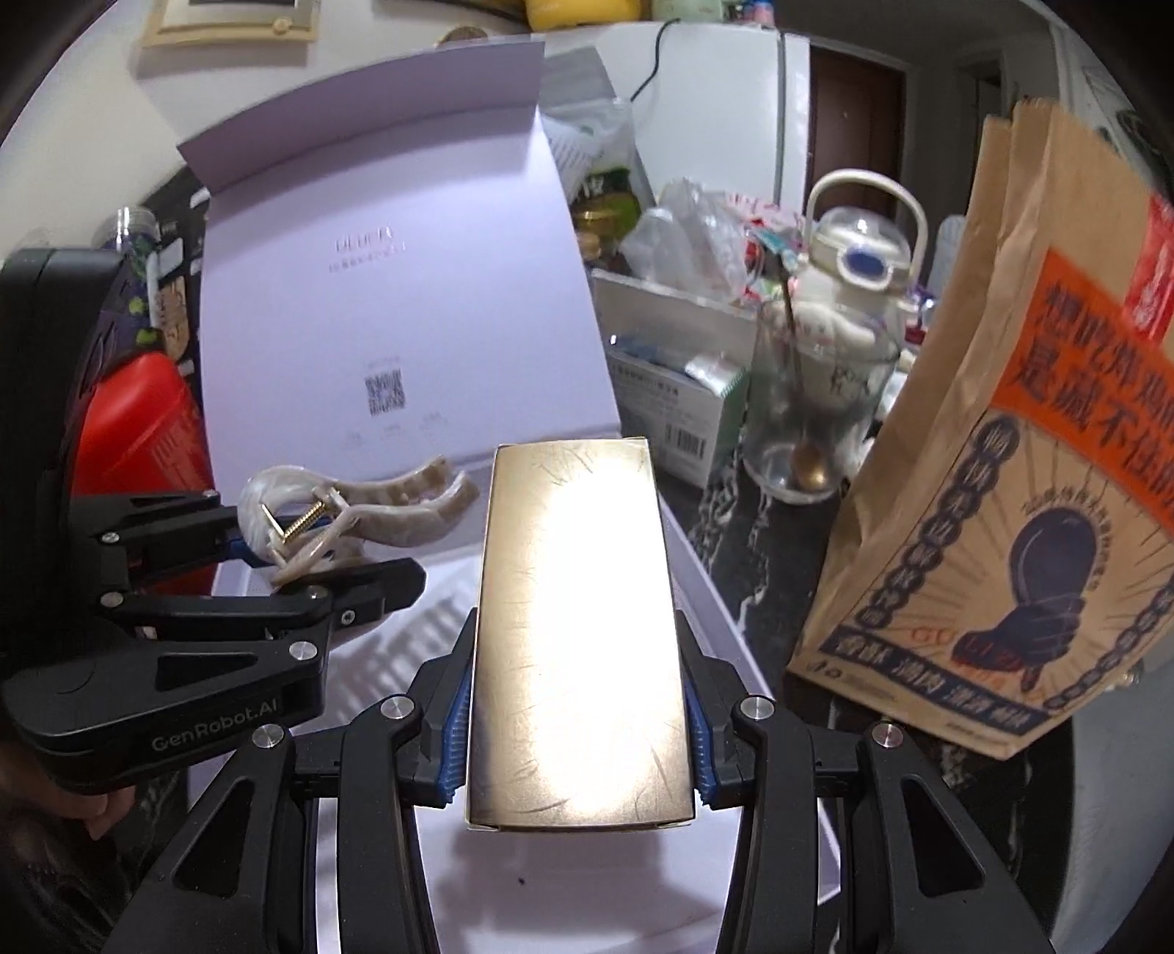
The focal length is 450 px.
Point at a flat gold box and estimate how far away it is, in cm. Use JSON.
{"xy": [580, 646], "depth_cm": 9.1}
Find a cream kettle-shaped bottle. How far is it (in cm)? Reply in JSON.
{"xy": [859, 272], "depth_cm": 23.0}
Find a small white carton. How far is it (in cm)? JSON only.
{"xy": [690, 419], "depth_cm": 25.3}
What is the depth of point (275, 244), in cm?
18.3
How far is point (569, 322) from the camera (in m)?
0.22
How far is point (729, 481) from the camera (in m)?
0.28
